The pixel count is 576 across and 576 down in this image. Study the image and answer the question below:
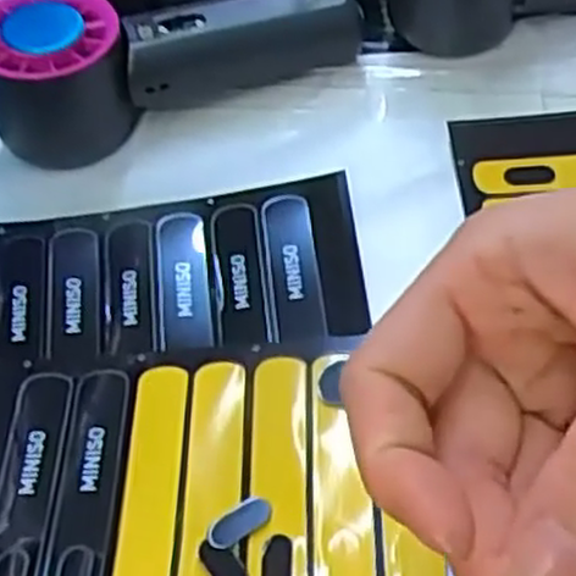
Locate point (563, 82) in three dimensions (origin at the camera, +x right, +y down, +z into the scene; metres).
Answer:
(0.114, -0.085, 0.370)

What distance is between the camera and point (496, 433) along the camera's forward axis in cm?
18.3

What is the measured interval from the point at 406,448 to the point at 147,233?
19.1 cm

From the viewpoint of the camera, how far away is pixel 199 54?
37.1 centimetres

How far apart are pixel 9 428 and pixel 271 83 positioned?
6.97 inches

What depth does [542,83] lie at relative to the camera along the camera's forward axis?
0.370 m

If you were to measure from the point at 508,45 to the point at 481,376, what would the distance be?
0.253 m

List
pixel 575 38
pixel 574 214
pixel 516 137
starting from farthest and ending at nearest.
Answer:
pixel 575 38 > pixel 516 137 > pixel 574 214

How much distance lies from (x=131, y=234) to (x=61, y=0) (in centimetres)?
10.2

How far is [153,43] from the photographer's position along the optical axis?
14.38 inches

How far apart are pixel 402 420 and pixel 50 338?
18.1 centimetres

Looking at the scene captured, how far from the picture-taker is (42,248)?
336 millimetres

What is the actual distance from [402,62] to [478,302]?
0.235m

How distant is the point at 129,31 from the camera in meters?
0.366

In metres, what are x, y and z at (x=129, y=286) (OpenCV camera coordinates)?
(-0.056, -0.001, 0.326)

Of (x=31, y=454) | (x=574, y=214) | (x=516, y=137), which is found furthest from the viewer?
(x=516, y=137)

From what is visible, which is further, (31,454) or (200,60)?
(200,60)

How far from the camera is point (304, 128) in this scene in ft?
1.241

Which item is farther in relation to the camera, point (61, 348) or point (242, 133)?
point (242, 133)

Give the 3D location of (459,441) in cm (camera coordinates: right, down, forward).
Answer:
(3.4, 3.1, 18.0)

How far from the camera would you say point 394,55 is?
0.384 m

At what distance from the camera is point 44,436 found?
298 millimetres
